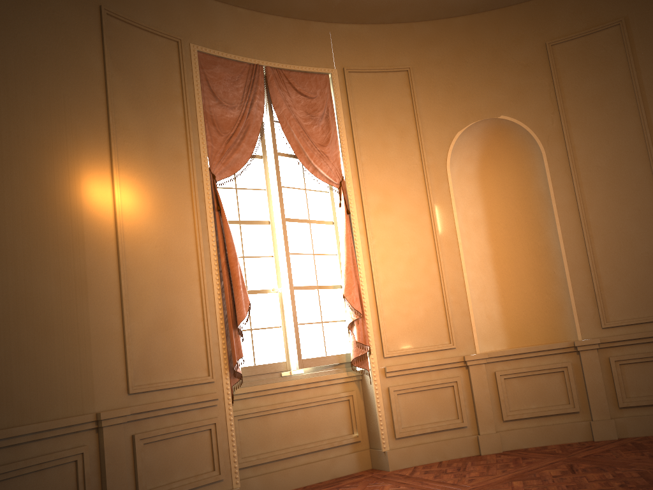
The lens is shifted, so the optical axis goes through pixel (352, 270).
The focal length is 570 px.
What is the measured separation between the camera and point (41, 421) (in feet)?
10.5

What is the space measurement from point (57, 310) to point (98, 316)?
0.28 m

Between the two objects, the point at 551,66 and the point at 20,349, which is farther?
the point at 551,66

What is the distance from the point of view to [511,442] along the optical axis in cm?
510

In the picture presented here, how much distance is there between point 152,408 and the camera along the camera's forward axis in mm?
3808

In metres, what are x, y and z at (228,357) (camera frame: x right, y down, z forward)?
(-0.96, 0.67, 4.40)

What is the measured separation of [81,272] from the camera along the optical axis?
11.8 feet

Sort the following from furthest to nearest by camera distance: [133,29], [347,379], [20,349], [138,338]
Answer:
[347,379], [133,29], [138,338], [20,349]

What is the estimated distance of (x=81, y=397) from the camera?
11.3 feet

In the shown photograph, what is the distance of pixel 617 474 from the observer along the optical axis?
3.83 metres

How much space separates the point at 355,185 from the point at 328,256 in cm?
72

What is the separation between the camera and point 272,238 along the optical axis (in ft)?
16.6

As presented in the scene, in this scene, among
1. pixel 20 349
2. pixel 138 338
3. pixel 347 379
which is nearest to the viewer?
pixel 20 349

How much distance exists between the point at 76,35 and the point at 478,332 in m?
4.17

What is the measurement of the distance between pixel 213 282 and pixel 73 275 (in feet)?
3.62

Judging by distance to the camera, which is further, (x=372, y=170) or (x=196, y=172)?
(x=372, y=170)

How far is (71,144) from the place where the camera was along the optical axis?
3725 mm

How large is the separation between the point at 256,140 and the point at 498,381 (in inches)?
121

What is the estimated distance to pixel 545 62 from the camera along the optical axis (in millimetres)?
5537

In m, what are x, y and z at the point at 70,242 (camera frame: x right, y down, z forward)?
(-1.79, -0.18, 3.58)

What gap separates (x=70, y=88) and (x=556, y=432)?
15.7 feet

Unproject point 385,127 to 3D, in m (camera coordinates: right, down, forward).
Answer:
(0.32, -1.40, 5.51)

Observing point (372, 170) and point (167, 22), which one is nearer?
point (167, 22)
